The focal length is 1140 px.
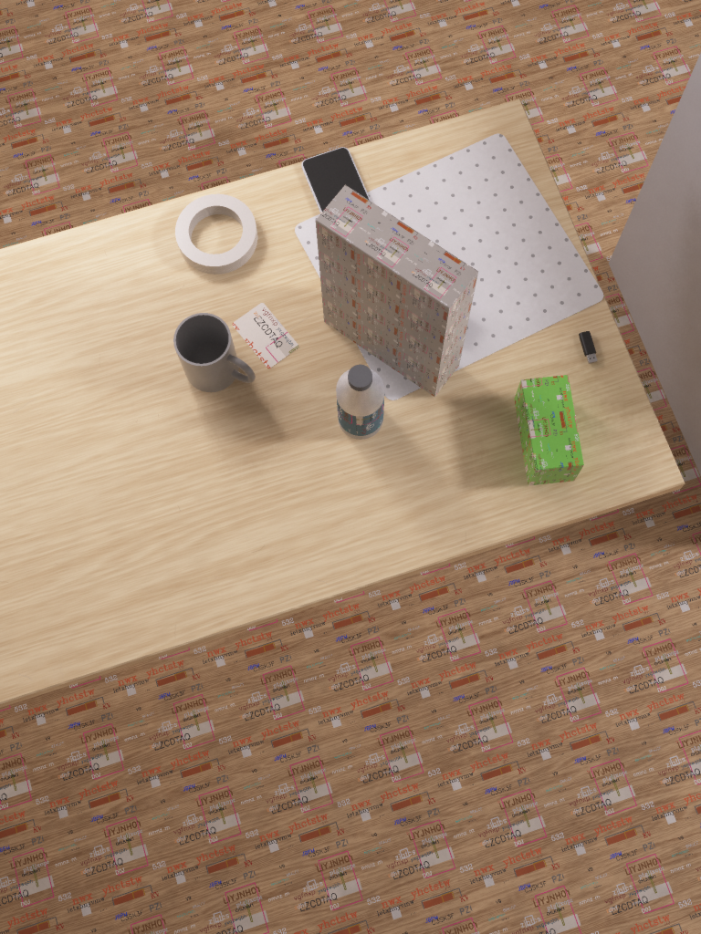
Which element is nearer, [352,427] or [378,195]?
[352,427]

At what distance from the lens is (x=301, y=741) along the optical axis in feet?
6.947

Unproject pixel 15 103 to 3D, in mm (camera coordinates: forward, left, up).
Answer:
(2531, 744, 809)

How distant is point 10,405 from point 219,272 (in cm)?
33.9

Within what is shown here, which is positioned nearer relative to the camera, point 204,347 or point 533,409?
point 533,409

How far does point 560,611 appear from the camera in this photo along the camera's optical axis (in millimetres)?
2182

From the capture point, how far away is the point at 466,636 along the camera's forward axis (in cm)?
217.1

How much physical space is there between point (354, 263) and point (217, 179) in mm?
1234

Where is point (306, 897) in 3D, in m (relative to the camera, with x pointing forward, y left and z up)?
(2.038, 0.079, -0.770)

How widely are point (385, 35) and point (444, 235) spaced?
1162 millimetres

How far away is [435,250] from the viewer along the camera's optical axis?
1289 millimetres

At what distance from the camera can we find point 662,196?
203.2 cm

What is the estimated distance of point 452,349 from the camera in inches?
56.49

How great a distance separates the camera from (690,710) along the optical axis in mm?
2125

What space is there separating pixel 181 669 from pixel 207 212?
0.933 meters

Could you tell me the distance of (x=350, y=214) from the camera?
1.304 meters

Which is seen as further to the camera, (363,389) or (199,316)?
(199,316)
